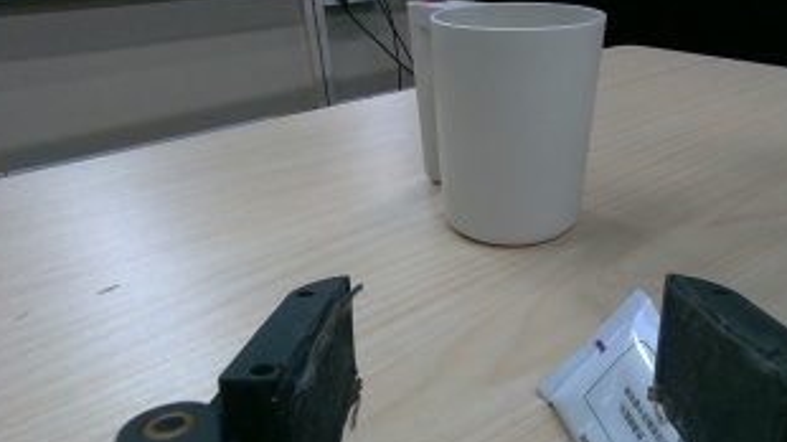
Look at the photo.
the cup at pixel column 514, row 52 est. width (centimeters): 7
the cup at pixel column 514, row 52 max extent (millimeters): 115
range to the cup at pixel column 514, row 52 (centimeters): 20
